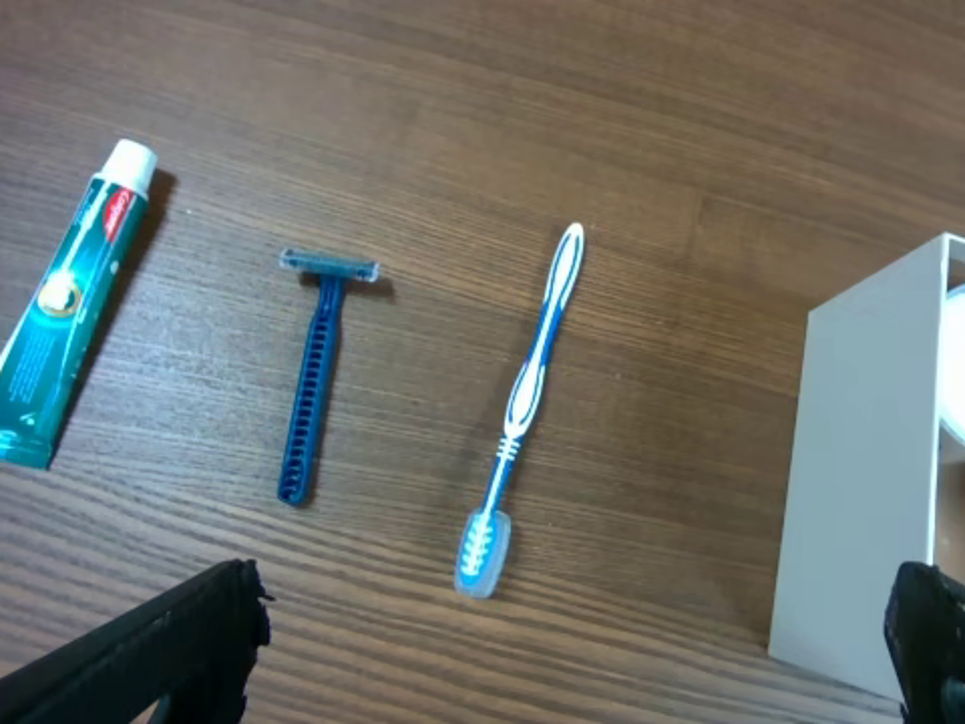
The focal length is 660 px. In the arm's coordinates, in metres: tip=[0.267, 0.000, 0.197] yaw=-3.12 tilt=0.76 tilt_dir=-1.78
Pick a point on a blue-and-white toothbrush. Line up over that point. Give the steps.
Blue-and-white toothbrush: at (485, 539)
Spot straight below the gripper: (478, 565)
Gap right in the image: about 0.002 m
Gap up in the image: about 0.011 m
Image right, in the arm's axes = (cos(yaw), sin(yaw)) = (cos(-3.12), sin(-3.12)) = (-1.000, -0.022)
Image up, in the arm's axes = (-sin(yaw), cos(yaw)) = (0.022, -1.000)
Move = gap right * image right + gap up * image up = 0.002 * (-1.000, -0.022) + 0.011 * (0.022, -1.000) = (-0.002, -0.011) m
New position = tip + move = (0.267, 0.000) + (-0.002, -0.011) = (0.265, -0.011) m
Length of the move = sqrt((-0.002)^2 + (-0.011)^2) = 0.011 m
Lined up already (within 0.02 m)? 0.011 < 0.02, so yes
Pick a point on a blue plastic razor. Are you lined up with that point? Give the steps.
Blue plastic razor: at (338, 270)
Spot straight below the gripper: (478, 565)
Gap right in the image: about -0.069 m
Gap up in the image: about 0.129 m
Image right, in the arm's axes = (cos(yaw), sin(yaw)) = (cos(-3.12), sin(-3.12)) = (-1.000, -0.022)
Image up, in the arm's axes = (-sin(yaw), cos(yaw)) = (0.022, -1.000)
Move = gap right * image right + gap up * image up = -0.069 * (-1.000, -0.022) + 0.129 * (0.022, -1.000) = (0.072, -0.127) m
New position = tip + move = (0.267, 0.000) + (0.072, -0.127) = (0.339, -0.127) m
Length of the move = sqrt(0.072^2 + (-0.127)^2) = 0.146 m
Lined up (within 0.02 m)? 0.146 >= 0.02, so no
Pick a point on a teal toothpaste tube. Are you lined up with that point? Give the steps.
Teal toothpaste tube: at (11, 421)
Spot straight below the gripper: (478, 565)
Gap right in the image: about -0.189 m
Gap up in the image: about 0.054 m
Image right, in the arm's axes = (cos(yaw), sin(yaw)) = (cos(-3.12), sin(-3.12)) = (-1.000, -0.022)
Image up, in the arm's axes = (-sin(yaw), cos(yaw)) = (0.022, -1.000)
Move = gap right * image right + gap up * image up = -0.189 * (-1.000, -0.022) + 0.054 * (0.022, -1.000) = (0.190, -0.050) m
New position = tip + move = (0.267, 0.000) + (0.190, -0.050) = (0.457, -0.050) m
Length of the move = sqrt(0.190^2 + (-0.050)^2) = 0.196 m
Lined up (within 0.02 m)? 0.196 >= 0.02, so no
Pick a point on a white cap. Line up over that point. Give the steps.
White cap: at (131, 159)
Spot straight below the gripper: (478, 565)
Gap right in the image: about -0.160 m
Gap up in the image: about 0.171 m
Image right, in the arm's axes = (cos(yaw), sin(yaw)) = (cos(-3.12), sin(-3.12)) = (-1.000, -0.022)
Image up, in the arm's axes = (-sin(yaw), cos(yaw)) = (0.022, -1.000)
Move = gap right * image right + gap up * image up = -0.160 * (-1.000, -0.022) + 0.171 * (0.022, -1.000) = (0.164, -0.167) m
New position = tip + move = (0.267, 0.000) + (0.164, -0.167) = (0.431, -0.167) m
Length of the move = sqrt(0.164^2 + (-0.167)^2) = 0.234 m
Lined up already (within 0.02 m)? 0.234 >= 0.02, so no
